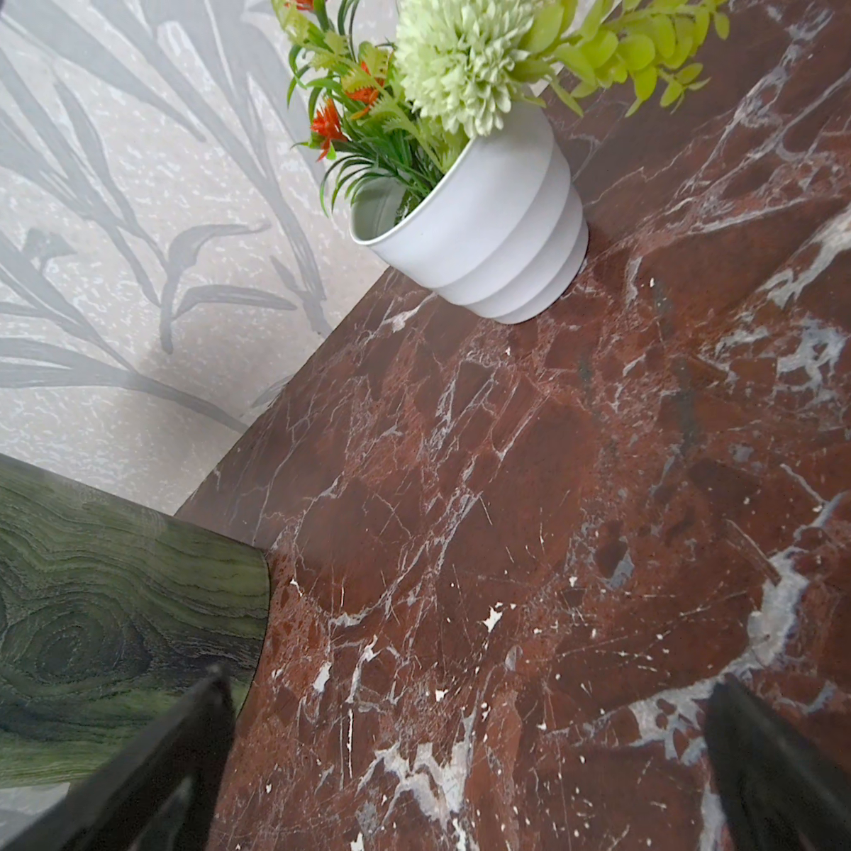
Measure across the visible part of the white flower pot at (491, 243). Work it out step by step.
Real size ≈ 10.9 cm
Edge pixels: (406, 274), (572, 184)
Size in the image = √((572 - 406)² + (274 - 184)²) = 189 px
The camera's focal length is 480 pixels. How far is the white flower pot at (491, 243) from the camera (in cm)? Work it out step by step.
Distance from the camera = focal length · real size / size in the image = 480 · 10.9 / 189 = 27.7 cm
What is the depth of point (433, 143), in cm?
24.5
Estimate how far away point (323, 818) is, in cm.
28.7
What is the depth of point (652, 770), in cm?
18.1
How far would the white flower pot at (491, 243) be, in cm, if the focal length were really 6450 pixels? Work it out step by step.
Distance from the camera = focal length · real size / size in the image = 6450 · 10.9 / 189 = 372.0 cm
